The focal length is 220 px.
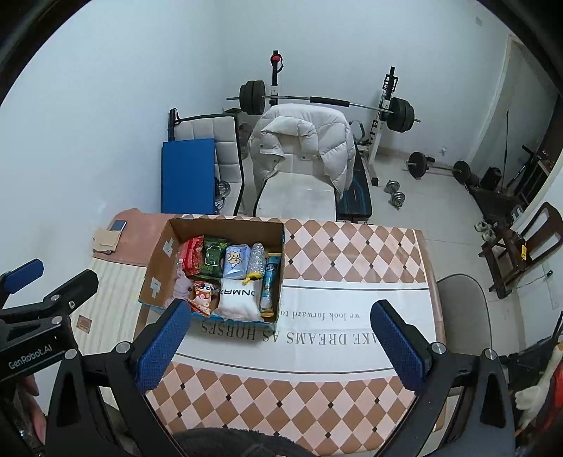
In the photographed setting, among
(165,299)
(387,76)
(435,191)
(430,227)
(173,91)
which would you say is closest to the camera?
(165,299)

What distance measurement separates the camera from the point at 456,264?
1458 millimetres

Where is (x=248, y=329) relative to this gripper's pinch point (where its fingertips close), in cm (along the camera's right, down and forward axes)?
(-7.7, 19.3, 37.9)

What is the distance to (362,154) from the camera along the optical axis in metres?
2.223

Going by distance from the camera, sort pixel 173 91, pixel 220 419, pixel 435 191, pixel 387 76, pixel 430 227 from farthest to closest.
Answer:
pixel 435 191 → pixel 430 227 → pixel 387 76 → pixel 173 91 → pixel 220 419

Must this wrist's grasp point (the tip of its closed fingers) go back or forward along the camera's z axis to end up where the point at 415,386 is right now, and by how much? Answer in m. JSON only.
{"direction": "back", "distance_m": 0.071}

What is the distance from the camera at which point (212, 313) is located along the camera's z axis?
1.634 ft

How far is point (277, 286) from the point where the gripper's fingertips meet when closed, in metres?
0.430

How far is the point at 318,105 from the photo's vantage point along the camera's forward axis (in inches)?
67.93

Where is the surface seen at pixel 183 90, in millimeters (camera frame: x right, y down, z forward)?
(-615, -953, 1042)

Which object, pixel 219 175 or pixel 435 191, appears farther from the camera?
pixel 435 191

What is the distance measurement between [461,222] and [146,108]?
9.493 feet

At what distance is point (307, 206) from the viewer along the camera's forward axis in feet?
3.827

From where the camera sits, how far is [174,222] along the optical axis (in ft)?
1.904

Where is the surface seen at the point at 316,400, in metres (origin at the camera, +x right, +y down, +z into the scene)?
(0.090, 0.386, 0.402)

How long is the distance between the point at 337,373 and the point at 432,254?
162.1 centimetres

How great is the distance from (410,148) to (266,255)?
257.3cm

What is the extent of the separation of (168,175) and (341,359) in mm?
1156

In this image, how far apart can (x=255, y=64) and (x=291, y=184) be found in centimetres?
147.3

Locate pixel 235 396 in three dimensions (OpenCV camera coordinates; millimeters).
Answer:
(-103, 378, 407)

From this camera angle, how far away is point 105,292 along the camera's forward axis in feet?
1.767

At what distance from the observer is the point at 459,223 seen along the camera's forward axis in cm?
173.2

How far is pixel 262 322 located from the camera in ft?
1.370

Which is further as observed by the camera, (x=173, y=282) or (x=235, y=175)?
(x=235, y=175)

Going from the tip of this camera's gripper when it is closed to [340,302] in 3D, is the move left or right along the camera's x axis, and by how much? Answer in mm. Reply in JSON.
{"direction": "right", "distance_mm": 165}

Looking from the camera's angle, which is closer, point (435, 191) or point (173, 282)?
point (173, 282)

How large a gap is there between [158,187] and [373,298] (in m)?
1.146
